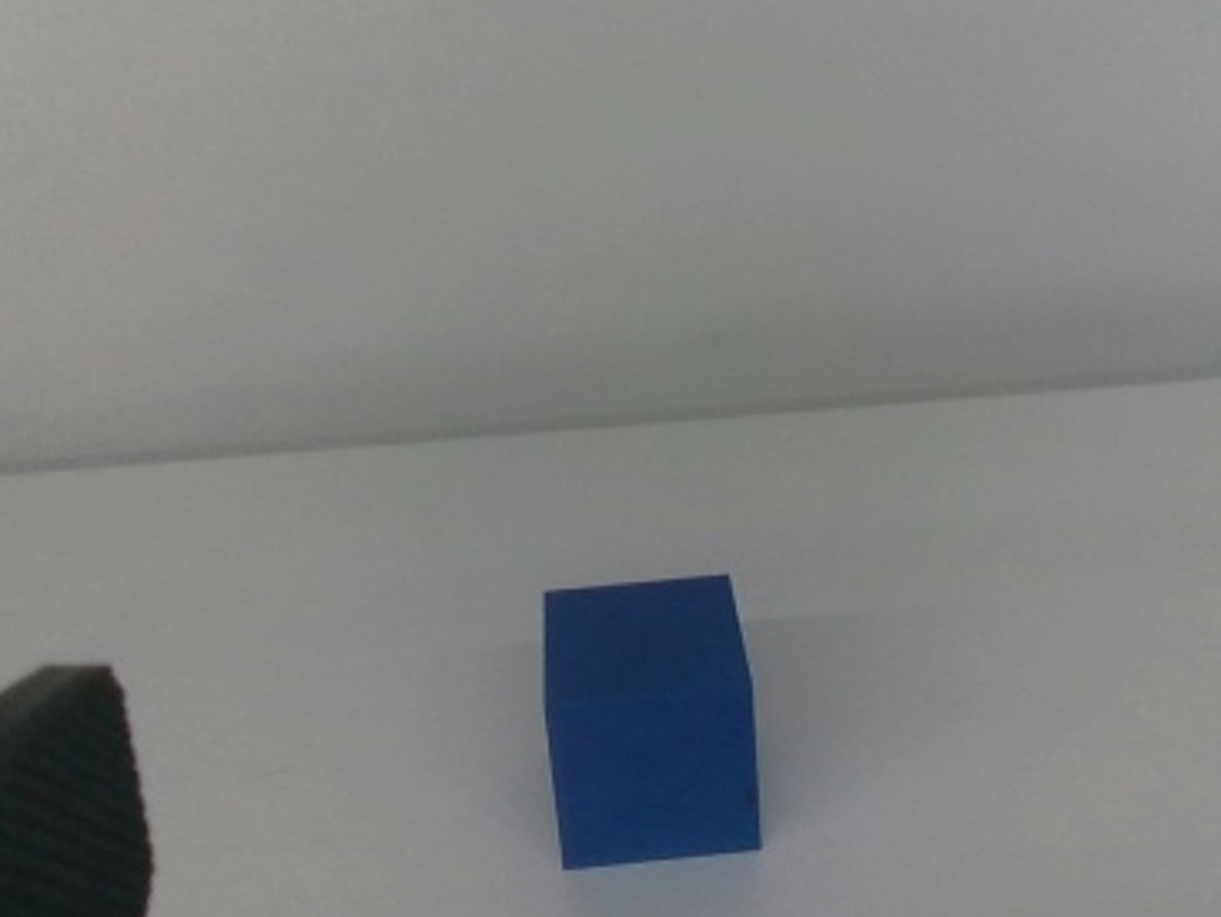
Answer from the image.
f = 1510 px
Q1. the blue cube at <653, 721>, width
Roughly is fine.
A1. Roughly 5 centimetres

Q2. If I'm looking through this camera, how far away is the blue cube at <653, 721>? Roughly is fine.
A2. Roughly 35 centimetres

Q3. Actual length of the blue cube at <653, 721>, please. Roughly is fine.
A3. Roughly 7 centimetres

